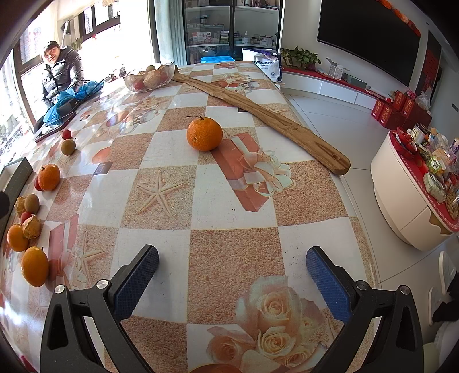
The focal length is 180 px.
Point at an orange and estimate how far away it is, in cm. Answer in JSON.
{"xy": [204, 134], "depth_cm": 15.6}
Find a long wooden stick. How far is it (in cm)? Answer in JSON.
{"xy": [335, 161], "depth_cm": 15.1}
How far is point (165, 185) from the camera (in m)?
0.148
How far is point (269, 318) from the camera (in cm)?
8.6
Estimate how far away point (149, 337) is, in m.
0.075
